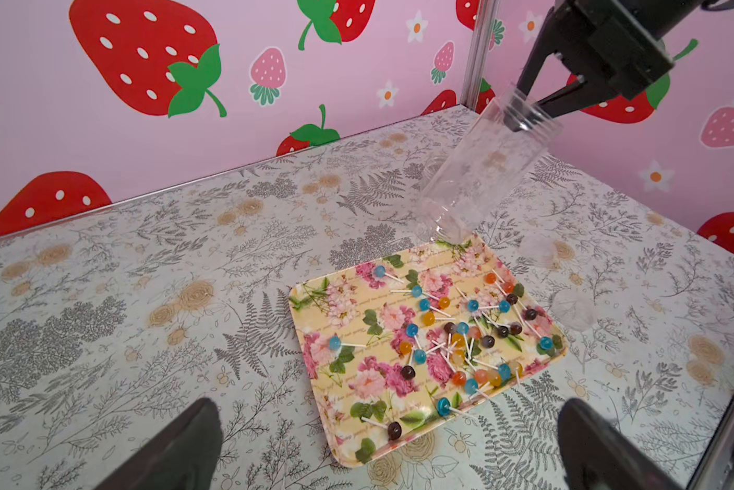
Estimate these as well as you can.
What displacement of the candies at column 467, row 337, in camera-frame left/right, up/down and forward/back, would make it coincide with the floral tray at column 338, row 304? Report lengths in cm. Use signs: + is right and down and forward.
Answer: [-15.5, -3.0, 2.7]
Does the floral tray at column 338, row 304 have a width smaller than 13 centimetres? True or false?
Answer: false
